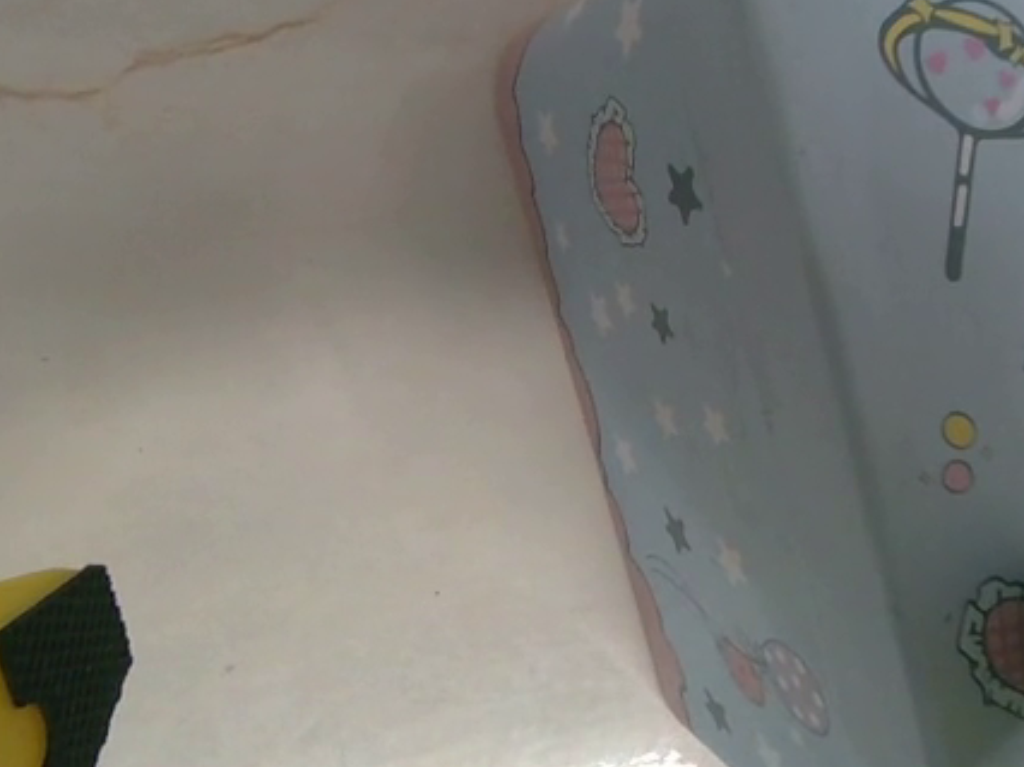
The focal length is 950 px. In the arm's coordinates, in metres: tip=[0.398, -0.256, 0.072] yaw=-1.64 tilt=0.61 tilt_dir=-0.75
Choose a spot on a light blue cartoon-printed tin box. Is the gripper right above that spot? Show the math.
Light blue cartoon-printed tin box: pixel (931, 179)
Where the gripper would land: (437, 500)
Error right in the image ≈ 0.025 m
Error up in the image ≈ 0.042 m
Image right, in the arm's axes = (cos(yaw), sin(yaw)) = (cos(-1.64), sin(-1.64)) = (-0.069, -0.998)
Image up, in the arm's axes = (-sin(yaw), cos(yaw)) = (0.998, -0.069)
Move = error right × image right + error up × image up = 0.025 × (-0.069, -0.998) + 0.042 × (0.998, -0.069) = (0.040, -0.028) m
Target = tip + move = (0.398, -0.256) + (0.040, -0.028) = (0.438, -0.284) m
Length of the move = √(0.040² + (-0.028)²) = 0.049 m
Lined up (within 0.02 m)? 0.049 ≥ 0.02, so no
